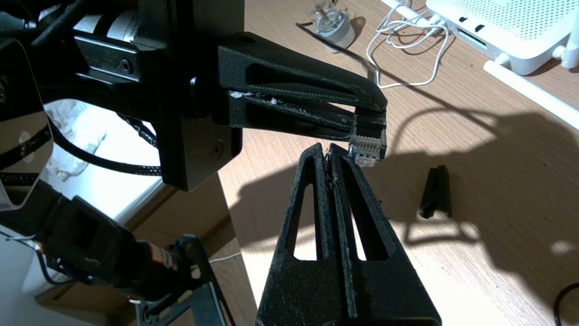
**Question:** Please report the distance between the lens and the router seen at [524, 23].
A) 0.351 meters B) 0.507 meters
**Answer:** A) 0.351 meters

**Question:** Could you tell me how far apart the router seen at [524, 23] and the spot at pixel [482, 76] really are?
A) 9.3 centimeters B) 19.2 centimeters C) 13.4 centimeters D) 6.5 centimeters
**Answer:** D) 6.5 centimeters

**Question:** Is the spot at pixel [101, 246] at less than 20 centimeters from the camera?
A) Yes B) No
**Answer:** B) No

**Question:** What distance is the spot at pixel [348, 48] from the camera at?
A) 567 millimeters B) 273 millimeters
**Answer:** A) 567 millimeters

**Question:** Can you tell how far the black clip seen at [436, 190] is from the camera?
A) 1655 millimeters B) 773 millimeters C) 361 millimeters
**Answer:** C) 361 millimeters

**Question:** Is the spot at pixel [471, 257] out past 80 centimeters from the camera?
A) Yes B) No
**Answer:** B) No

